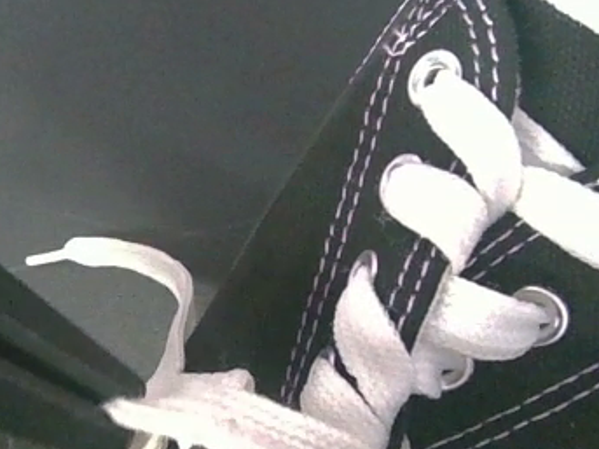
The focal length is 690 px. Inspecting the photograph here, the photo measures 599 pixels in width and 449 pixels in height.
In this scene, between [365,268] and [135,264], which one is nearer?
[365,268]

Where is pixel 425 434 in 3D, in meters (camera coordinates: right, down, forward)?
(0.020, 0.034, 0.115)

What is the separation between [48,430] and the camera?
0.271 ft

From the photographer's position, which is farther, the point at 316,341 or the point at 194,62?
the point at 194,62

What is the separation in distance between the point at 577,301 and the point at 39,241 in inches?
5.76

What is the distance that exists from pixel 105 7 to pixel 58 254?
7.4 centimetres

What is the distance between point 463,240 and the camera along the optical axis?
0.324 feet

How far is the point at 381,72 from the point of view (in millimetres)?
121

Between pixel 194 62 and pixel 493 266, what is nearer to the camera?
pixel 493 266

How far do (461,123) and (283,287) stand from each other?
43 millimetres

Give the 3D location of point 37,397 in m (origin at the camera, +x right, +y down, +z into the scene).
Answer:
(-0.033, 0.022, 0.082)

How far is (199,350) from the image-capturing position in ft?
0.433

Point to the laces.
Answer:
(257, 434)

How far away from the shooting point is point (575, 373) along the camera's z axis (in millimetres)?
106

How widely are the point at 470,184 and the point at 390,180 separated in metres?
0.013

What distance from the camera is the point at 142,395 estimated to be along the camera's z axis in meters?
0.093

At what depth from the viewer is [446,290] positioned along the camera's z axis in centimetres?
9.9

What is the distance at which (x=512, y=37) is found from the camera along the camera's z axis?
0.104m
